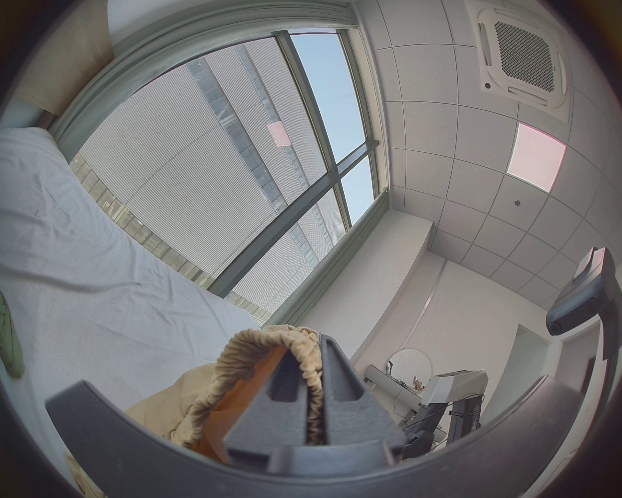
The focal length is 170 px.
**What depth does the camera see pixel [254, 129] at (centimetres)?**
104.8

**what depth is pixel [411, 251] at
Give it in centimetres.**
213.3

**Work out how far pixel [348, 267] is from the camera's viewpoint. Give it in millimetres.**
2298

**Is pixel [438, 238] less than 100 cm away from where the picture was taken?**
no

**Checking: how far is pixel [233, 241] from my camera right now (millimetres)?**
1312

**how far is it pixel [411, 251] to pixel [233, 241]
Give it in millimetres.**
2216

